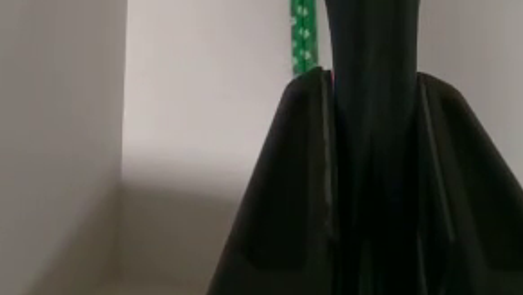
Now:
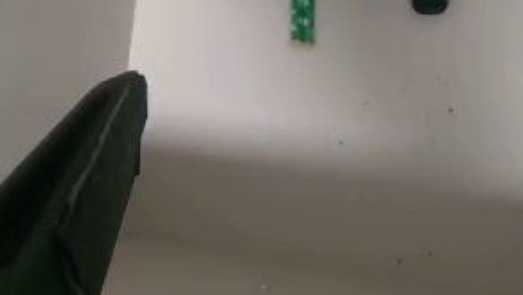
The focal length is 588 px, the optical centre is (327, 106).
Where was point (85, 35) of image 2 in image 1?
[67, 92]
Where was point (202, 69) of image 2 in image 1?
[199, 107]
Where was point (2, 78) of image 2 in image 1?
out of view
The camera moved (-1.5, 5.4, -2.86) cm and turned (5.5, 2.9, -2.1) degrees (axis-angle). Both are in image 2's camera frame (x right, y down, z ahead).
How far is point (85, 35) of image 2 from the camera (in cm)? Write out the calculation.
Match in image 1: (67, 92)
Lens distortion: small
Corrected for the turn = (67, 92) rotated by (-5.5, -2.9, 2.1) degrees = (30, 139)
Disparity in y = 139 − 35 = 104 px
Pixels from centre = 139 − 106 = 33 px
Depth = (focal length × move down − pixels from centre × move ahead) ÷ disparity = (588 × 5.4 − 33 × (-2.86)) ÷ 104 = (3175.2 − (-94.38)) ÷ 104 = 3269.58 ÷ 104 = 31.4 cm
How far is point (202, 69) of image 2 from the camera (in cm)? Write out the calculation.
Match in image 1: (199, 107)
Lens distortion: small
Corrected for the turn = (199, 107) rotated by (-5.5, -2.9, 2.1) degrees = (166, 159)
Disparity in y = 159 − 69 = 90 px
Pixels from centre = 159 − 106 = 53 px
Depth = (focal length × move down − pixels from centre × move ahead) ÷ disparity = (588 × 5.4 − 53 × (-2.86)) ÷ 90 = (3175.2 − (-151.58)) ÷ 90 = 3326.78 ÷ 90 = 37.0 cm
